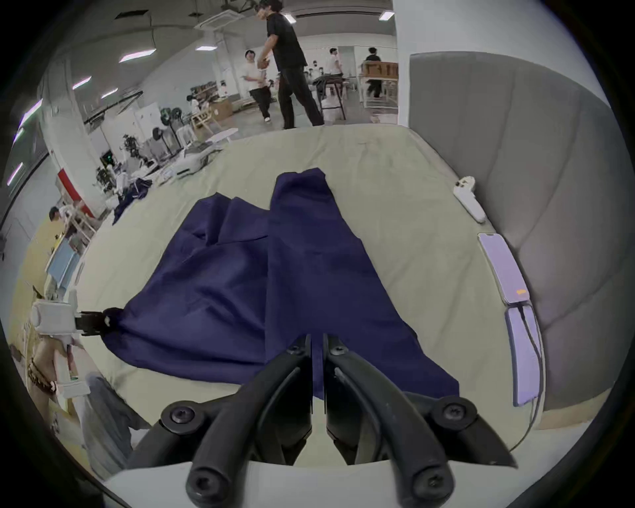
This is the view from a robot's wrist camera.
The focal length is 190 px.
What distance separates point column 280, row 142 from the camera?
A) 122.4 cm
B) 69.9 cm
B

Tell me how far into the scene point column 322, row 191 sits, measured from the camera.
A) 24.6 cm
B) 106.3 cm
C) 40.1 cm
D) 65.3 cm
C

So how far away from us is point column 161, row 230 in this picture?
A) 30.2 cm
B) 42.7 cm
B

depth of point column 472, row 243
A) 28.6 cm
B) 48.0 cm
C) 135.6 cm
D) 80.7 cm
A

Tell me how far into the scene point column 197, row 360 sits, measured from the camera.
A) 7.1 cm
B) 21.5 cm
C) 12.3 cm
B

